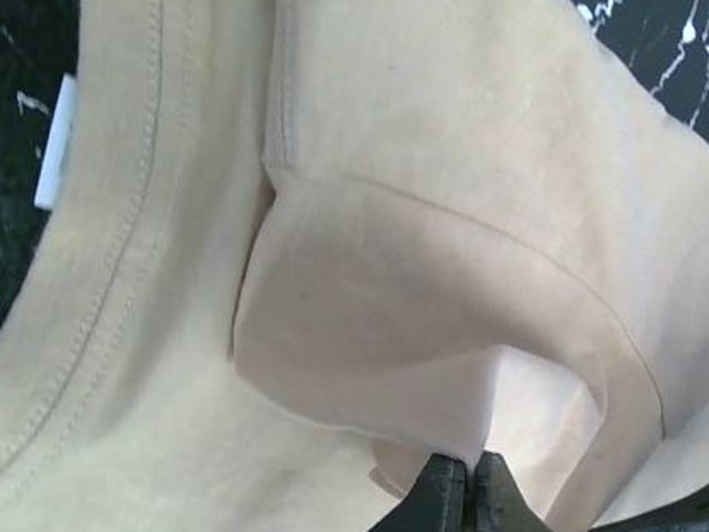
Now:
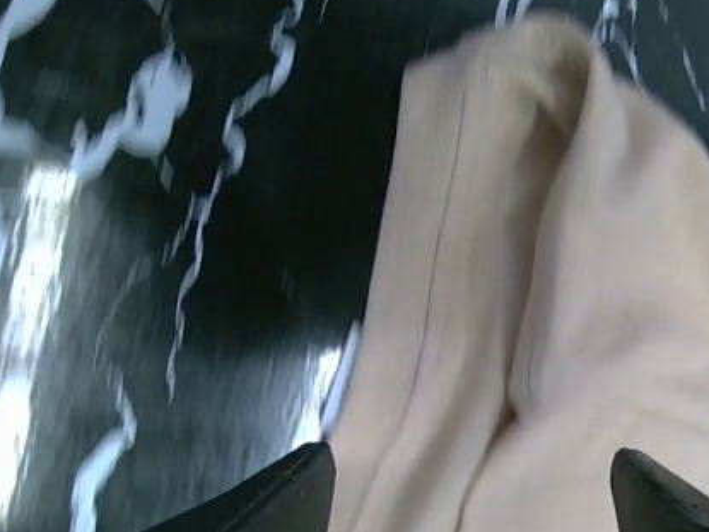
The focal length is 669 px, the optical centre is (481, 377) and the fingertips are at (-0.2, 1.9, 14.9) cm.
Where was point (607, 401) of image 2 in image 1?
[379, 189]
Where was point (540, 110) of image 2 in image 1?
out of view
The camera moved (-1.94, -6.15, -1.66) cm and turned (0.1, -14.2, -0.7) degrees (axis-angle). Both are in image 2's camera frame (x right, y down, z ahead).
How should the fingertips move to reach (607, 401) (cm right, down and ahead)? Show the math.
Match in image 1: (379, 189)
Lens distortion: small
Corrected for the turn = (379, 189) rotated by (-0.1, 14.2, 0.7) degrees = (548, 191)
Parallax in y = 191 - 401 = -210 px
Pixels from centre = 191 - 377 = -186 px
Depth = (focal length * move down - pixels from centre * move ahead) / parallax = (669 * (-6.15) - (-186) * (-1.66)) / (-210) = (-4114.35 - 308.76) / (-210) = -4423.11 / (-210) = 21.1 cm
Right of the camera = (x - centre x) * depth / focal length = (607 - 481) * 21.1 / 669 = 4.0 cm
Down from the camera = (y - centre y) * depth / focal length = (401 - 377) * 21.1 / 669 = 0.8 cm
Offset = (right, down, depth) - fingertips = (4.0, 0.8, 21.1) - (-0.2, 1.9, 14.9) = (4.2, -1.1, 6.2) cm
Is that point where the fingertips would close? no
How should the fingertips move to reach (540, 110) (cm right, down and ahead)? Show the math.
Match in image 1: out of view, so can't triangulate
Estimated depth ~ 17.2 cm
Right of the camera = (x - centre x) * depth / focal length = (540 - 481) * 17.2 / 669 = 1.5 cm
Down from the camera = (y - centre y) * depth / focal length = (110 - 377) * 17.2 / 669 = -6.9 cm
Offset = (right, down, depth) - fingertips = (1.5, -6.9, 17.2) - (-0.2, 1.9, 14.9) = (1.7, -8.8, 2.3) cm
Is that point where the fingertips would close? no
